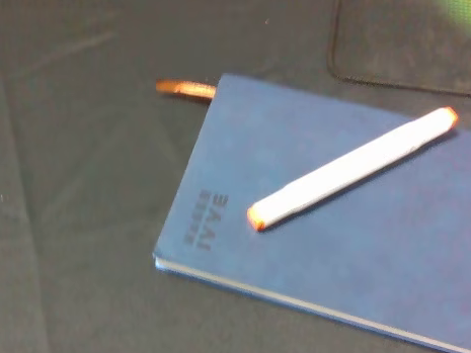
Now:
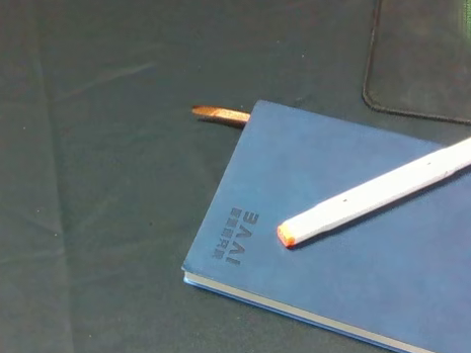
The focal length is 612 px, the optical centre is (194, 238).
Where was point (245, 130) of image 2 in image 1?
[211, 108]
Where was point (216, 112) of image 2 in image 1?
[180, 88]
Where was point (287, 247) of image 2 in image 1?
[257, 230]
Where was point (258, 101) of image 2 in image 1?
[223, 75]
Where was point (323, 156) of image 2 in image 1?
[290, 132]
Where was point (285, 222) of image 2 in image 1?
[254, 204]
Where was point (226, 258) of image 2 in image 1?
[197, 243]
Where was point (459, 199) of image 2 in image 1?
[424, 173]
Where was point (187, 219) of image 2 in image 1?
[156, 201]
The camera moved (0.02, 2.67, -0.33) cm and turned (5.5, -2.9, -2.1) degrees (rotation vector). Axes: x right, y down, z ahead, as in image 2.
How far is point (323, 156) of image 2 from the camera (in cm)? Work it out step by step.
Same point in image 1: (290, 132)
Lens distortion: small
Corrected for the turn = (290, 132) rotated by (-5.5, 2.9, 2.1) degrees = (323, 195)
Disparity in y = 195 - 156 = 39 px
Pixels from centre = 195 - 238 = -43 px
Depth = (focal length × move down - pixels from centre × move ahead) / disparity = (612 × 2.67 - (-43) × (-0.33)) / 39 = (1634.04 - 14.19) / 39 = 1619.85 / 39 = 41.5 cm
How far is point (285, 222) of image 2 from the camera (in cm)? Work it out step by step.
Same point in image 1: (254, 204)
Lens distortion: small
Corrected for the turn = (254, 204) rotated by (-5.5, 2.9, 2.1) degrees = (286, 266)
Disparity in y = 266 - 222 = 44 px
Pixels from centre = 266 - 238 = 28 px
Depth = (focal length × move down - pixels from centre × move ahead) / disparity = (612 × 2.67 - 28 × (-0.33)) / 44 = (1634.04 - (-9.24)) / 44 = 1643.28 / 44 = 37.3 cm
